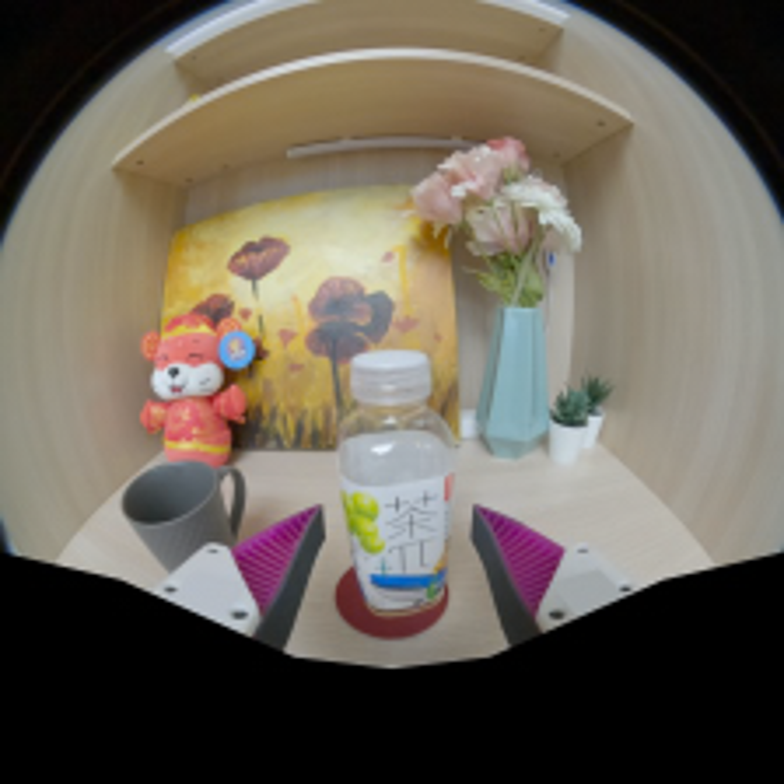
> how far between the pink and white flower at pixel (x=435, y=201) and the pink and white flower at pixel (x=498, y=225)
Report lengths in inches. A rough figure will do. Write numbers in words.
three inches
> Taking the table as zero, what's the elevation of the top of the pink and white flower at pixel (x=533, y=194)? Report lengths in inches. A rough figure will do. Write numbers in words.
fourteen inches
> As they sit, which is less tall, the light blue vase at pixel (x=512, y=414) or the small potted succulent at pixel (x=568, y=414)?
the small potted succulent
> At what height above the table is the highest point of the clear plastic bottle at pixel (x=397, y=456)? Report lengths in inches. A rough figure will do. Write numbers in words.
seven inches
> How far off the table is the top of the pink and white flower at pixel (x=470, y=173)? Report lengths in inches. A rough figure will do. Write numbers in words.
fifteen inches
